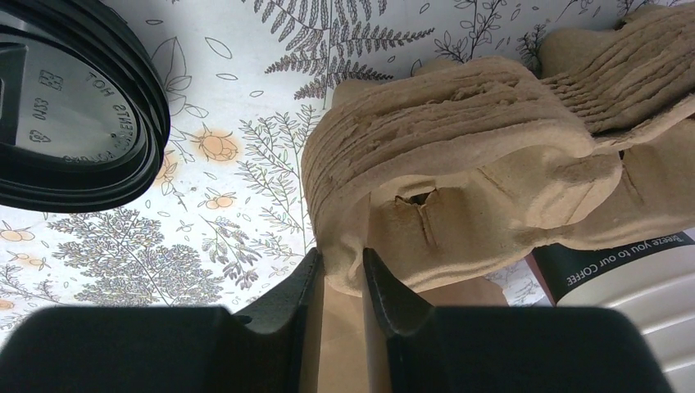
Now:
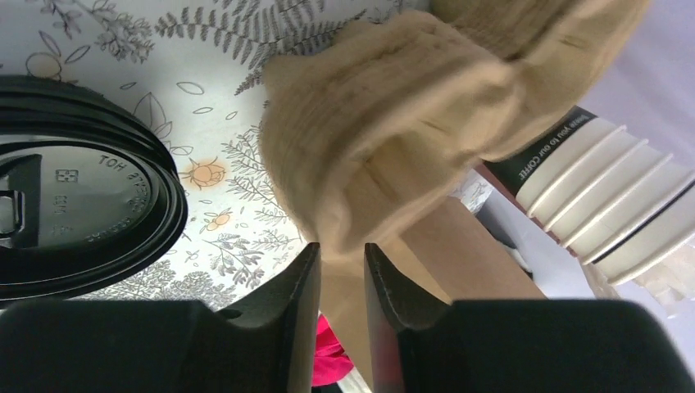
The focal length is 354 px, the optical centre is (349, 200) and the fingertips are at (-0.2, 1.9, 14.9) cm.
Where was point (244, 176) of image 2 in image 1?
[257, 165]
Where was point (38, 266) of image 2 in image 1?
[15, 167]
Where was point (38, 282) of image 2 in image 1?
[16, 184]
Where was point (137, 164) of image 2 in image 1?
[125, 96]
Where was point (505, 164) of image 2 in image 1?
[555, 262]
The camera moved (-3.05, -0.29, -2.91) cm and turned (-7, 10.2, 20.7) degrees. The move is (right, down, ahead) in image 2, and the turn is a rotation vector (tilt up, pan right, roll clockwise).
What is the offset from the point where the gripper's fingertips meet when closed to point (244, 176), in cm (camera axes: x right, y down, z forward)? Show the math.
Match in image 1: (257, 165)
Lens distortion: small
Without the rotation = (257, 165) rotated by (7, -10.2, -20.7) degrees = (170, 167)
Disparity in x = 170 - 244 = -74 px
Pixels from centre = 170 - 349 = -179 px
Depth = (focal length * move right - pixels from centre * move ahead) / disparity = (354 * (-3.05) - (-179) * (-2.91)) / (-74) = (-1079.7 - 520.89) / (-74) = -1600.59 / (-74) = 21.6 cm
Right of the camera = (x - centre x) * depth / focal length = (244 - 349) * 21.6 / 354 = -6.4 cm
Down from the camera = (y - centre y) * depth / focal length = (176 - 200) * 21.6 / 354 = -1.5 cm
From the fingertips = (right, down, depth) - fingertips = (-6.4, -1.5, 21.6) - (-0.2, 1.9, 14.9) = (-6.2, -3.4, 6.7) cm
Would the fingertips close on that exact spot? no
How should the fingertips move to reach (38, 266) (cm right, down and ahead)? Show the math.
Match in image 1: (15, 167)
Lens distortion: small
Without the rotation = (15, 167) rotated by (7, -10.2, -20.7) degrees = (-123, 272)
Disparity in x = -123 - 38 = -161 px
Pixels from centre = -123 - 349 = -472 px
Depth = (focal length * move right - pixels from centre * move ahead) / disparity = (354 * (-3.05) - (-472) * (-2.91)) / (-161) = (-1079.7 - 1373.52) / (-161) = -2453.22 / (-161) = 15.2 cm
Right of the camera ≈ -13.6 cm
Down from the camera ≈ 2.9 cm
From the fingertips = (right, down, depth) - fingertips = (-13.6, 2.9, 15.2) - (-0.2, 1.9, 14.9) = (-13.4, 1.0, 0.3) cm
Would the fingertips close on that exact spot? no
